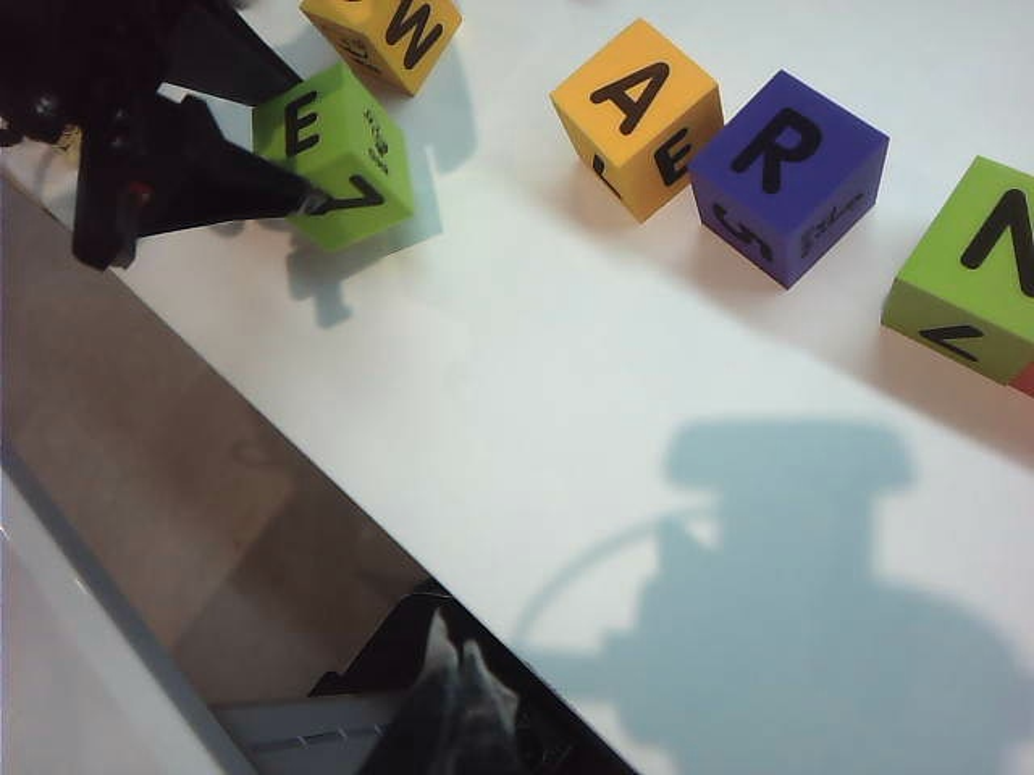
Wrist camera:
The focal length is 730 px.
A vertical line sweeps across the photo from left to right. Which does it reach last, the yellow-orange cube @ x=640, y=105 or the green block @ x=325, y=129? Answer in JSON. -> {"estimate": "the yellow-orange cube"}
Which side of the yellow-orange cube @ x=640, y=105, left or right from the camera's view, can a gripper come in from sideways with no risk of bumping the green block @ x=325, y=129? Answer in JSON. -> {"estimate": "right"}
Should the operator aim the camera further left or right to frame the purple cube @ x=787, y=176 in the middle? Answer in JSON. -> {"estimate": "right"}
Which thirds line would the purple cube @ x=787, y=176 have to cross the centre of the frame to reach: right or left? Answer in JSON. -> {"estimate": "left"}
